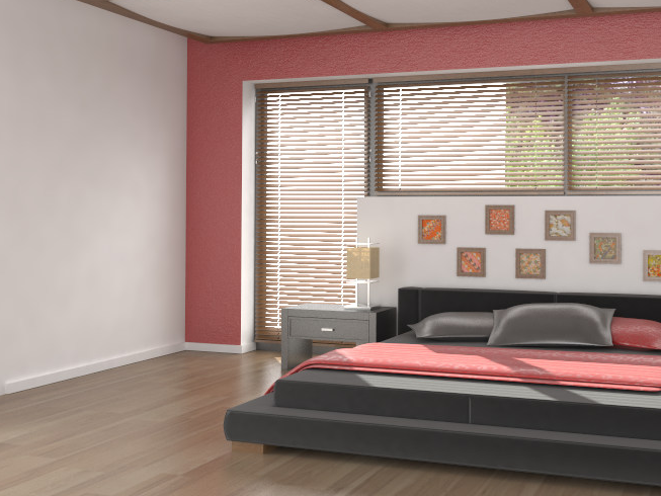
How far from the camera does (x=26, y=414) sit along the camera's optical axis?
4924mm

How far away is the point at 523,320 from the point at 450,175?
1580 mm

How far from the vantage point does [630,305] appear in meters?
5.54

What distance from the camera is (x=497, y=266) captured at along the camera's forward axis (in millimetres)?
6065

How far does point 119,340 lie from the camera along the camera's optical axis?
646 cm

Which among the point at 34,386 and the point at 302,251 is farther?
the point at 302,251

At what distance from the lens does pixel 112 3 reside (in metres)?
5.64

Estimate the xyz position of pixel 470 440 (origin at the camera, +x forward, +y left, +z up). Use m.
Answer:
(3.65, -0.57, -0.78)

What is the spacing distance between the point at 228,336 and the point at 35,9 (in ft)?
9.17

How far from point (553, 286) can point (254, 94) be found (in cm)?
282

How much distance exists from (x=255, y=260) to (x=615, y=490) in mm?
4149

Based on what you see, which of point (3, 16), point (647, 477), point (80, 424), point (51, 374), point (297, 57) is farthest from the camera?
point (297, 57)

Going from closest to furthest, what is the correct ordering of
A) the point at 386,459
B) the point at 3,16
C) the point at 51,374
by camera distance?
the point at 386,459
the point at 3,16
the point at 51,374

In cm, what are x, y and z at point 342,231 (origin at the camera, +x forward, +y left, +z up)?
(689, -10, 13)

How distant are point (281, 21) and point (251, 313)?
2.41 m

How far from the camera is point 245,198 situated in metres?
7.02

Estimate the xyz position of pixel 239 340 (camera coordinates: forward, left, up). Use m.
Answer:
(7.01, 0.70, -0.71)

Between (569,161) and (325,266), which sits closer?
(569,161)

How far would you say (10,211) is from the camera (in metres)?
5.46

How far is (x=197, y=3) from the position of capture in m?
5.44

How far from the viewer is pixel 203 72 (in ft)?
23.2

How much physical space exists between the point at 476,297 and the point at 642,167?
1.42m

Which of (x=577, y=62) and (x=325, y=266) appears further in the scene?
(x=325, y=266)
